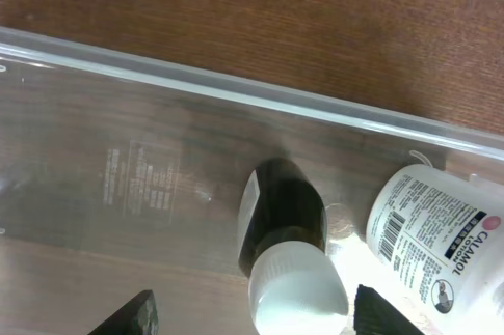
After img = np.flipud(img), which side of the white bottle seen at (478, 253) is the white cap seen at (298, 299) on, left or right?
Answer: Left.
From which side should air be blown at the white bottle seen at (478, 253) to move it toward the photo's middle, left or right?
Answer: Right.
